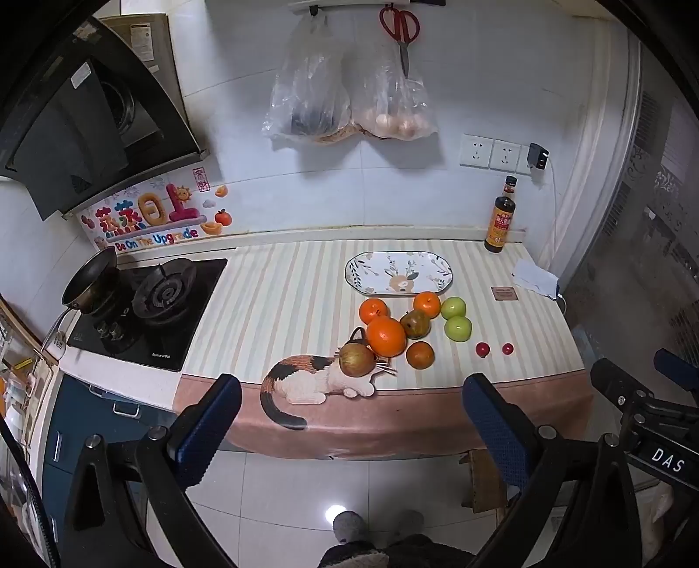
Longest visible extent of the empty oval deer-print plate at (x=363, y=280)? 290 mm
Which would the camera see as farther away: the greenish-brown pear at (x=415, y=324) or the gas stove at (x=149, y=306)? the gas stove
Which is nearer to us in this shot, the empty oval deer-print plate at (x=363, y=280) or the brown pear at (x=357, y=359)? the brown pear
